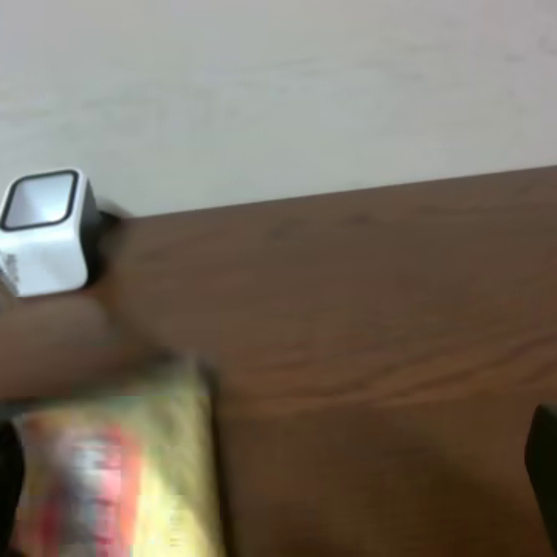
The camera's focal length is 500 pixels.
[request] Is the packet near (123, 466) neither right of the centre nor in the exact middle of the photo?
[reply] Yes.
[request] For the packet near (123, 466) to stay on its side of the gripper but get farther away, must it move left or right in the camera's view?
[reply] Left.
